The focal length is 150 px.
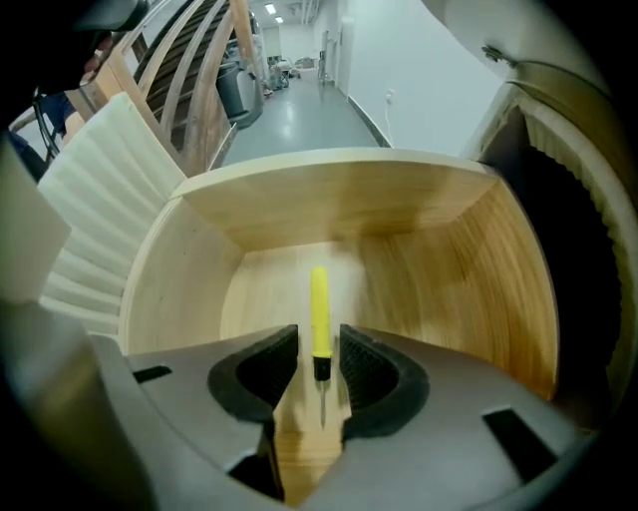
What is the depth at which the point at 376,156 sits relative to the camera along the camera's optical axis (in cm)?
7.7

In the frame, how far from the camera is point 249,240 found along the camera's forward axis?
14.0 cm

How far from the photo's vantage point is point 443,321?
12.2 cm

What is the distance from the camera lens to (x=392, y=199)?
110 mm

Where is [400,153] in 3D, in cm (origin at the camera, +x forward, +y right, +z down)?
(7.8, 5.1, -6.3)

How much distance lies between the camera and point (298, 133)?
1.106 meters

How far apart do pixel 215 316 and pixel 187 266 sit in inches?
2.59

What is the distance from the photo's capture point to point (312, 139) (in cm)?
106.5

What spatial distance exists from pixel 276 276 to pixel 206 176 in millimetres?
109

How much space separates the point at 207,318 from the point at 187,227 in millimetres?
88

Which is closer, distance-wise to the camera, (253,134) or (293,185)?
(293,185)

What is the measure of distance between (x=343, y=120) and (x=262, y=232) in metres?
1.686

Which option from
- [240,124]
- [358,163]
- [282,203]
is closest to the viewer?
[358,163]

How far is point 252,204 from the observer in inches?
3.79

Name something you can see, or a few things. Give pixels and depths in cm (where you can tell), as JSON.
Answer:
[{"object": "open wooden drawer", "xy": [329, 199], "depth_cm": 10.4}, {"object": "yellow-handled screwdriver", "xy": [319, 310]}]

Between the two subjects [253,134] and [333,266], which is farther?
[253,134]

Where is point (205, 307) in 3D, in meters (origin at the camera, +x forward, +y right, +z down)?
(0.115, -0.106, 0.052)

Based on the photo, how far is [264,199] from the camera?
0.094m
